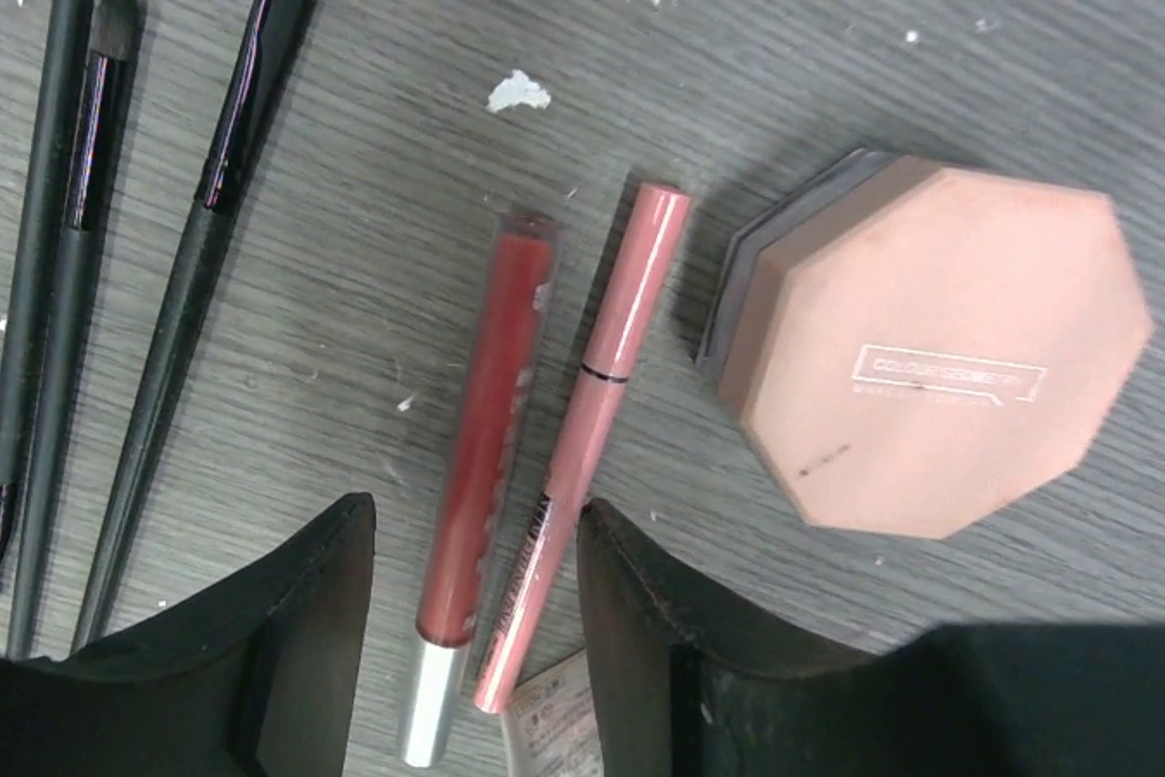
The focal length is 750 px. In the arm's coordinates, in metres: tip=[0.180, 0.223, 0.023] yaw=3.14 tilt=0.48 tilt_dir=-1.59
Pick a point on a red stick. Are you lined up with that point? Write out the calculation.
Red stick: pixel (480, 441)
Going straight down, the gripper lands at: (471, 506)
Error right in the picture ≈ 0.002 m
Error up in the picture ≈ 0.015 m
Picture right, in the arm's axes = (cos(yaw), sin(yaw)) = (cos(3.14), sin(3.14)) = (-1.000, 0.002)
Picture up, in the arm's axes = (-sin(yaw), cos(yaw)) = (-0.002, -1.000)
Move = error right · picture right + error up · picture up = 0.002 · (-1.000, 0.002) + 0.015 · (-0.002, -1.000) = (-0.002, -0.015) m
Target = tip + move = (0.180, 0.223) + (-0.002, -0.015) = (0.178, 0.208) m
Distance to move = √((-0.002)² + (-0.015)²) = 0.015 m
Lined up (within 0.02 m)? 0.015 < 0.02, so yes
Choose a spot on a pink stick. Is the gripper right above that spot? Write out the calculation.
Pink stick: pixel (589, 415)
Going straight down, the gripper lands at: (471, 506)
Error right in the picture ≈ 0.023 m
Error up in the picture ≈ 0.019 m
Picture right, in the arm's axes = (cos(yaw), sin(yaw)) = (cos(3.14), sin(3.14)) = (-1.000, 0.002)
Picture up, in the arm's axes = (-sin(yaw), cos(yaw)) = (-0.002, -1.000)
Move = error right · picture right + error up · picture up = 0.023 · (-1.000, 0.002) + 0.019 · (-0.002, -1.000) = (-0.023, -0.019) m
Target = tip + move = (0.180, 0.223) + (-0.023, -0.019) = (0.157, 0.204) m
Distance to move = √((-0.023)² + (-0.019)²) = 0.030 m
Lined up (within 0.02 m)? 0.030 ≥ 0.02, so no
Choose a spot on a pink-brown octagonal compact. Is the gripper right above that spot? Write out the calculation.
Pink-brown octagonal compact: pixel (938, 337)
Going straight down, the gripper lands at: (471, 506)
Error right in the picture ≈ 0.075 m
Error up in the picture ≈ 0.041 m
Picture right, in the arm's axes = (cos(yaw), sin(yaw)) = (cos(3.14), sin(3.14)) = (-1.000, 0.002)
Picture up, in the arm's axes = (-sin(yaw), cos(yaw)) = (-0.002, -1.000)
Move = error right · picture right + error up · picture up = 0.075 · (-1.000, 0.002) + 0.041 · (-0.002, -1.000) = (-0.075, -0.041) m
Target = tip + move = (0.180, 0.223) + (-0.075, -0.041) = (0.105, 0.182) m
Distance to move = √((-0.075)² + (-0.041)²) = 0.085 m
Lined up (within 0.02 m)? 0.085 ≥ 0.02, so no
